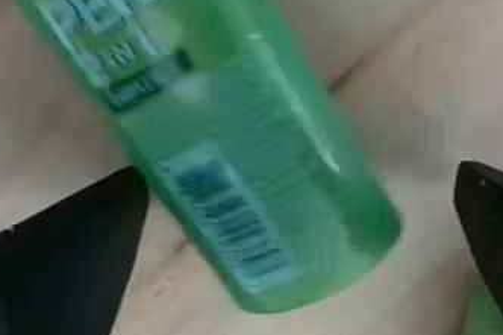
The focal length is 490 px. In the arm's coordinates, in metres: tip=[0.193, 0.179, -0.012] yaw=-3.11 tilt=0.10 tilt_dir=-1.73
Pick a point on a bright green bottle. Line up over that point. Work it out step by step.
Bright green bottle: at (206, 96)
Spot straight below the gripper: (312, 192)
Gap right in the image ≈ -0.020 m
Gap up in the image ≈ 0.028 m
Image right, in the arm's axes = (cos(yaw), sin(yaw)) = (cos(-3.11), sin(-3.11)) = (-1.000, -0.032)
Image up, in the arm's axes = (-sin(yaw), cos(yaw)) = (0.032, -1.000)
Move = gap right × image right + gap up × image up = -0.020 × (-1.000, -0.032) + 0.028 × (0.032, -1.000) = (0.021, -0.027) m
Goal = tip + move = (0.193, 0.179) + (0.021, -0.027) = (0.214, 0.152) m
Length of the move = √(0.021² + (-0.027)²) = 0.034 m
Lined up already (within 0.02 m)? 0.034 ≥ 0.02, so no
